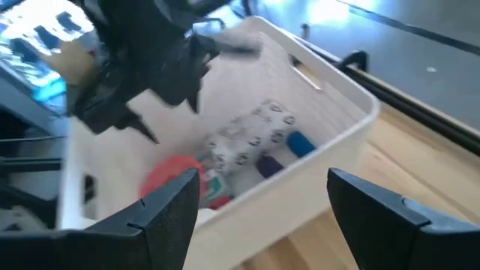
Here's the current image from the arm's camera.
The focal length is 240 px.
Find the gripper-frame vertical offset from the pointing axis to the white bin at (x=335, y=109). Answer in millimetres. down 26 millimetres
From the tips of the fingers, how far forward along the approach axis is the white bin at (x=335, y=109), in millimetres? 224 millimetres
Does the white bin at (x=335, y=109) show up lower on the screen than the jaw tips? no
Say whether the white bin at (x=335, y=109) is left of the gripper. no
